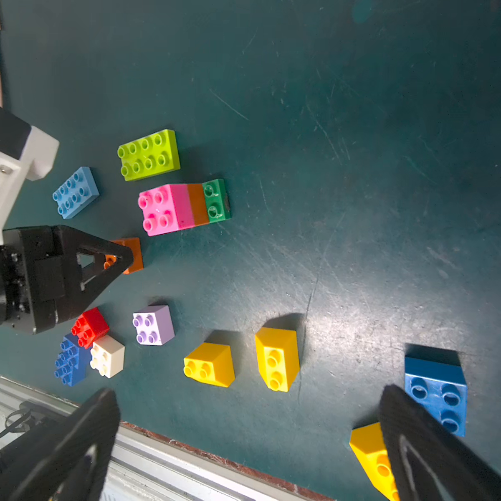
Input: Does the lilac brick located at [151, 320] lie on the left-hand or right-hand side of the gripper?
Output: Left, no doubt.
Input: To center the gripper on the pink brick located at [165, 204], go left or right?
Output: Left, as far as I can tell.
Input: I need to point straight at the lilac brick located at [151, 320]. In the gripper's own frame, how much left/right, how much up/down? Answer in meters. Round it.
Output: The sideways and vertical offset from the gripper's axis to the lilac brick located at [151, 320] is 0.09 meters left and 0.09 meters down.
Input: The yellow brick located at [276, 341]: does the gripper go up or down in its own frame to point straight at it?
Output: In gripper coordinates, the vertical direction toward the yellow brick located at [276, 341] is down.
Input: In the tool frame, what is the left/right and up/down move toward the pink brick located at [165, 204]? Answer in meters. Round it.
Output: To center the pink brick located at [165, 204] on the tool axis, the gripper moves 0.06 meters left and 0.02 meters up.
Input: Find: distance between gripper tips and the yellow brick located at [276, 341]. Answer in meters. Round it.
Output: The yellow brick located at [276, 341] is 0.12 meters away.
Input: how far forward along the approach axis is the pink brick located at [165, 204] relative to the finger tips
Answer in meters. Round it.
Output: 0.13 meters forward.
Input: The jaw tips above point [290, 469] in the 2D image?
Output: Yes.
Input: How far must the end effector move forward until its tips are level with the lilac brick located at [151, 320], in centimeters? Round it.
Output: 15 centimeters ahead.
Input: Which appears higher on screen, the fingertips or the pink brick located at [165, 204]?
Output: The pink brick located at [165, 204] is higher in the image.
